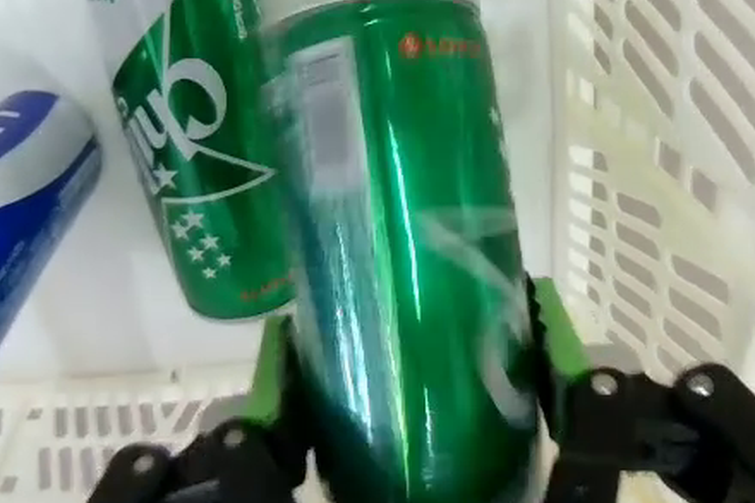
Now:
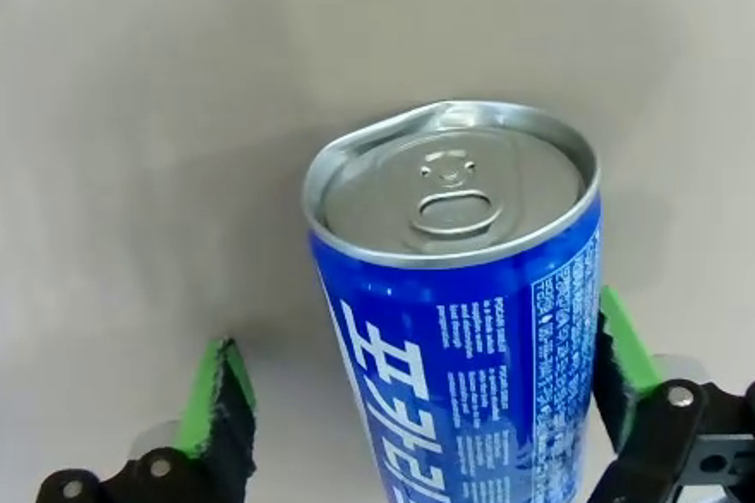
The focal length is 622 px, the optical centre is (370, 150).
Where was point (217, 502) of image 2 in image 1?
on the gripper
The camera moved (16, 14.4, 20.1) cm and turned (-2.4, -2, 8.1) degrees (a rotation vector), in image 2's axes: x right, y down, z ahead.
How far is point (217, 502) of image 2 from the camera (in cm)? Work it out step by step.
Match in image 1: it moves with the camera, so can't triangulate
Estimated depth ≈ 8.2 cm
